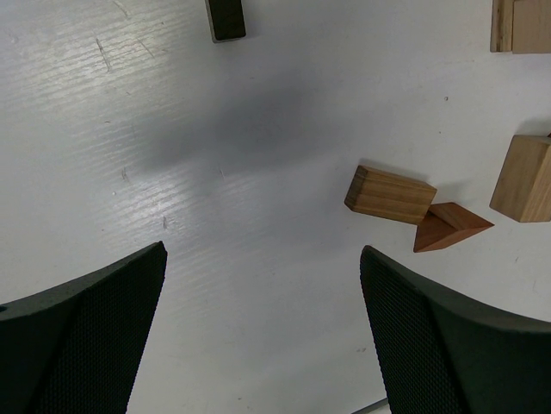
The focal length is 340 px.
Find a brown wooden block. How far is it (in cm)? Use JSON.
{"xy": [521, 197], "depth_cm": 24.6}
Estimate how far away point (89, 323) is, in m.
0.09
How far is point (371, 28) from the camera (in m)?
0.20
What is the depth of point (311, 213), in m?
0.24
